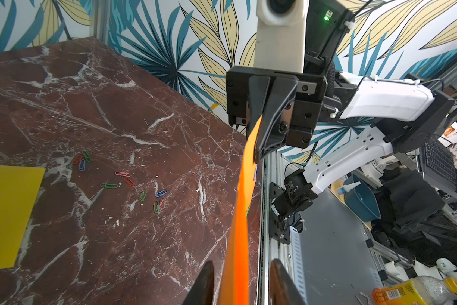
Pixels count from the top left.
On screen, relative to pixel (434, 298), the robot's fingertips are higher.
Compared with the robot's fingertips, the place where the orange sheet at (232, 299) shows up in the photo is lower.
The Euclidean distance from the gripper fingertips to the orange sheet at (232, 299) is 3.2 centimetres.
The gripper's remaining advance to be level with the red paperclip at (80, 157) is 26.6 centimetres.
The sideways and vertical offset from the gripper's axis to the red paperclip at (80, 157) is 32.1 centimetres left and 6.7 centimetres down.
